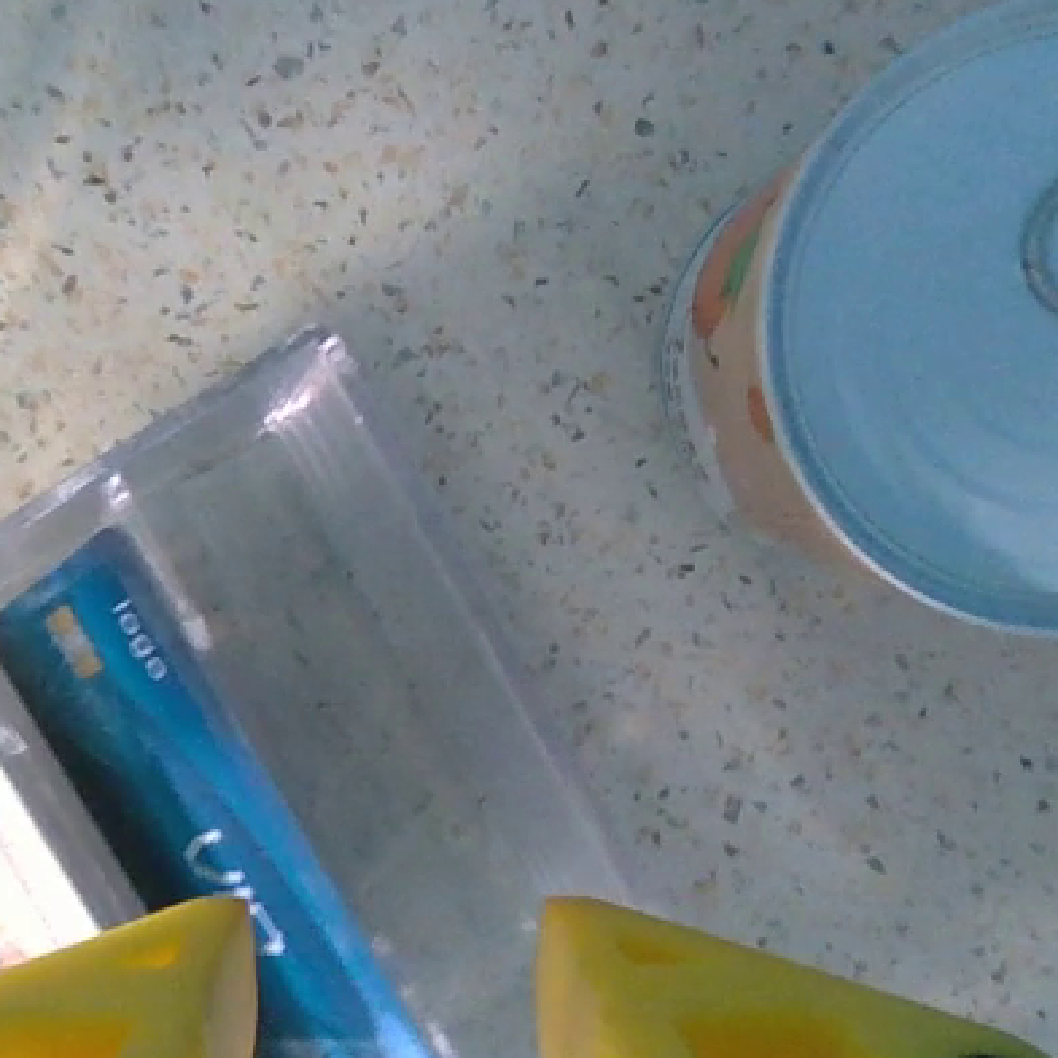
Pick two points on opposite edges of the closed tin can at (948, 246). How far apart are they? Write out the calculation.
True span: about 6.9 cm
Opposite edges: (948, 28), (948, 615)
Span in pixels = 615 - 28 = 587 px
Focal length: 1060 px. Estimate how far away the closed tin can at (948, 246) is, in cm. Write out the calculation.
Depth = focal length * true span / span in pixels = 1060 * 6.9 / 587 = 12.5 cm
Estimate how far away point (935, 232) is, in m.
0.124
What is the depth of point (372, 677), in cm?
19.2
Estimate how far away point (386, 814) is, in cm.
19.4
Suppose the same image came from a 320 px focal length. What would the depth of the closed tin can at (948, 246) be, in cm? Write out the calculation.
Depth = focal length * true span / span in pixels = 320 * 6.9 / 587 = 3.8 cm
